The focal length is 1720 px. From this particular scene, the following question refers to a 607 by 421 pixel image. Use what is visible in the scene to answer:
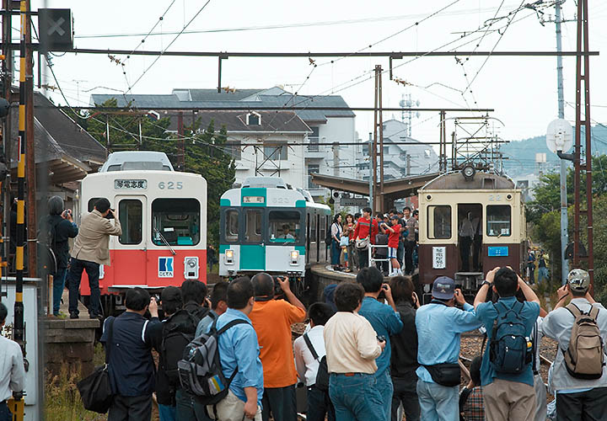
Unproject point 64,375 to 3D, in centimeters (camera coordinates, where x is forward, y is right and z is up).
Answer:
(2170, -302, -210)

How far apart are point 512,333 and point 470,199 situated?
25.8 meters

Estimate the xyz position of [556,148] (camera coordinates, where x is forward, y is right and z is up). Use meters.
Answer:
(40.78, 6.02, 1.47)

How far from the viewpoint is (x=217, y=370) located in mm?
11086

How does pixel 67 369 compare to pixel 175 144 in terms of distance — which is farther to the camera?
pixel 175 144

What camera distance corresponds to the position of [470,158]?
141 ft

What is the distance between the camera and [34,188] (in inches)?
848

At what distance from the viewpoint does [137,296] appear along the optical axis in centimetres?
1370

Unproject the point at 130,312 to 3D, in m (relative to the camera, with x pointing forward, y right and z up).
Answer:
(13.87, -1.40, -0.83)

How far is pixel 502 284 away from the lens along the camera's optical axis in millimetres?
12672

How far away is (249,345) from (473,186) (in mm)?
27615

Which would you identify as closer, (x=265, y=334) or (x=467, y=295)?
(x=265, y=334)

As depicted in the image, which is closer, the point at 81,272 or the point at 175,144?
the point at 81,272

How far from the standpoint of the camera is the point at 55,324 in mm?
22156

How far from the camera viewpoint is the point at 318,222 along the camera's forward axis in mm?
50906

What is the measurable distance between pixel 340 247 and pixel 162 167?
18494mm

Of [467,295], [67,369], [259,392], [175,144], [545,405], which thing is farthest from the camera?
[175,144]

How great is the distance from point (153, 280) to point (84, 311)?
322 cm

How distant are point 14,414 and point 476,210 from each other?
2583 centimetres

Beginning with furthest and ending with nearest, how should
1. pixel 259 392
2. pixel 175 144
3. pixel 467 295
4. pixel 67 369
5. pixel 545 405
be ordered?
pixel 175 144, pixel 467 295, pixel 67 369, pixel 545 405, pixel 259 392

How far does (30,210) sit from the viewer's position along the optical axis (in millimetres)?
20766

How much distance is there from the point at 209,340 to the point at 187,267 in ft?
59.8

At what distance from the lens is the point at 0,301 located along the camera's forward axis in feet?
46.0
